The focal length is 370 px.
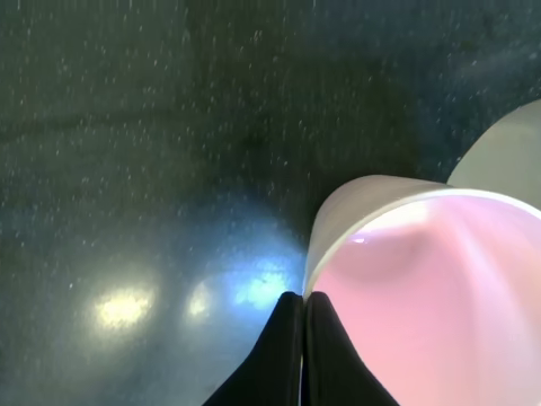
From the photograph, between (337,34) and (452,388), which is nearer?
(452,388)

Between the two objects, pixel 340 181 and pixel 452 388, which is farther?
pixel 340 181

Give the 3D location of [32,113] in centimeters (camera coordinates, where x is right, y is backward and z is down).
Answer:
(-9.1, -14.2, -3.4)

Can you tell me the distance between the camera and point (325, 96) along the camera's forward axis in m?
0.165

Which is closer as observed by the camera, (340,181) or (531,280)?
(531,280)

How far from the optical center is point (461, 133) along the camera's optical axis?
18.0 cm

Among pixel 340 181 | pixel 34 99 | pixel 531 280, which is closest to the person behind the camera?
pixel 531 280

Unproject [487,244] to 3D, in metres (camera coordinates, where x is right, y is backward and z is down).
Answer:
(0.079, -0.130, 0.015)

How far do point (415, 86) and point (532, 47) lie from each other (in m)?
0.066

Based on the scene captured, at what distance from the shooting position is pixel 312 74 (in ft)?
0.532

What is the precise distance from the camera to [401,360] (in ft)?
0.427

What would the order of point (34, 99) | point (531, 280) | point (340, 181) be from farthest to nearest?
point (340, 181)
point (34, 99)
point (531, 280)

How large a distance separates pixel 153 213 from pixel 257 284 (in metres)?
0.058

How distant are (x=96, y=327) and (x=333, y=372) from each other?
13.4cm

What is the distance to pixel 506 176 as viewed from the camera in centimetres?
19.3

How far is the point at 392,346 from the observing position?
0.448ft

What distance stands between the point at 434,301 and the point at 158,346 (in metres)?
0.124

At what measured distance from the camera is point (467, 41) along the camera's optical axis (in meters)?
0.169

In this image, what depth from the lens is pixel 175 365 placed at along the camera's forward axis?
0.173m

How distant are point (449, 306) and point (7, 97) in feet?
0.608

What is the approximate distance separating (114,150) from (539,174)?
0.219 m

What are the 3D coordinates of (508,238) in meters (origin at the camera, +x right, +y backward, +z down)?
(0.080, -0.118, 0.012)

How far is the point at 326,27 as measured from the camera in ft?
0.517
